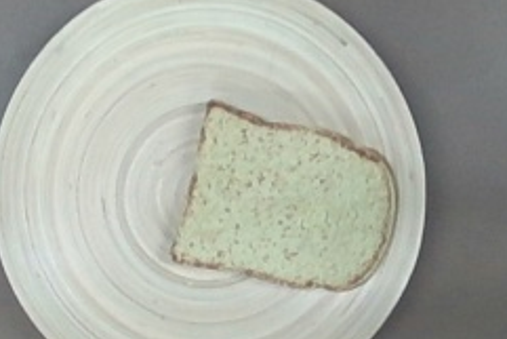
Question: If a claw at its widest opening fit the bread near column 289, row 207 with no room to spare, could it pick up the plate near column 97, row 140?
Answer: No.

Question: Could the robot's hand more easily wrap fully around the bread near column 289, row 207 than around the plate near column 97, row 140?
Answer: Yes.

